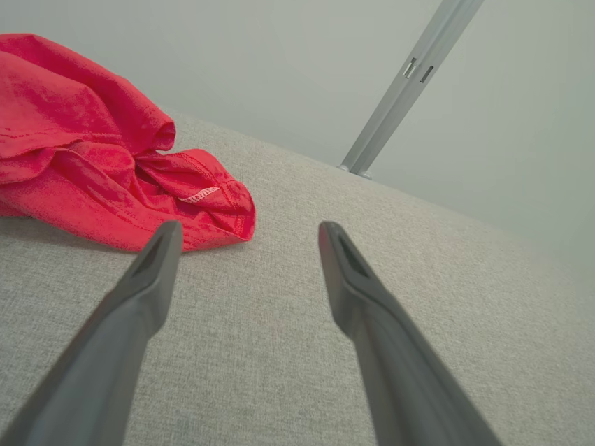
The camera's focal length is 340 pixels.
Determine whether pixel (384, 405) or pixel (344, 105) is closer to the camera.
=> Pixel (384, 405)
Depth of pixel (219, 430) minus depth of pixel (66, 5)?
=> -380 mm
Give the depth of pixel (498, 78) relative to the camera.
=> 754 mm
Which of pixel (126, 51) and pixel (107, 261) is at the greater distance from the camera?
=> Pixel (126, 51)
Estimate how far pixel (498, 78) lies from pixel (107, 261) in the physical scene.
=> 833 mm
